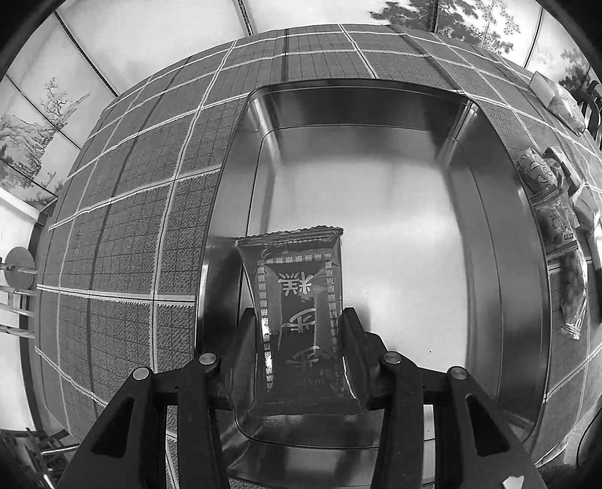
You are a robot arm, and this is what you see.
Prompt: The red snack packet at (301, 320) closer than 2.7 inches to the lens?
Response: no

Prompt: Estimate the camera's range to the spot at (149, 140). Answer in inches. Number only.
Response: 8.5

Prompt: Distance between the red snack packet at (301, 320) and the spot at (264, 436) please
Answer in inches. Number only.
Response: 3.3

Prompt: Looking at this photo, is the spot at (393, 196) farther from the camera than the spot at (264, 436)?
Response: yes

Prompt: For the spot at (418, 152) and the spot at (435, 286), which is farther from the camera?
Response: spot at (418, 152)

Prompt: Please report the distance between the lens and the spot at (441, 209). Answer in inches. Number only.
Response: 5.5

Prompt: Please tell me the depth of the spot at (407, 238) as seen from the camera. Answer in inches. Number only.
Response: 5.4

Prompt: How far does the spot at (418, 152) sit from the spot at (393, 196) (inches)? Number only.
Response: 2.1

